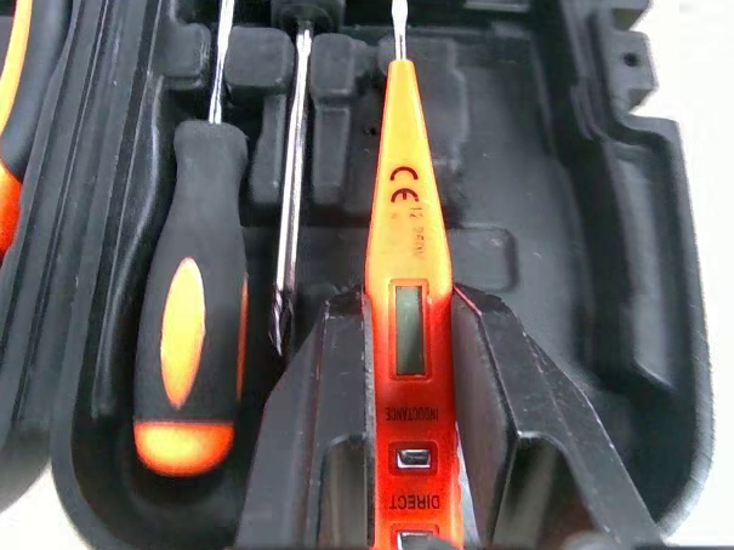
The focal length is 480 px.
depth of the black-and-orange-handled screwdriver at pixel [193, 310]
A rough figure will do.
Roughly 10 centimeters.

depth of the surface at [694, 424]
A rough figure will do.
Roughly 10 centimeters.

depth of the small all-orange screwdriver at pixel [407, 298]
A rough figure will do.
Roughly 9 centimeters.

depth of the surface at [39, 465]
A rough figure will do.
Roughly 10 centimeters.

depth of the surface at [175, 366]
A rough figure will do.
Roughly 10 centimeters.

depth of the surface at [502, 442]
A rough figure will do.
Roughly 6 centimeters.

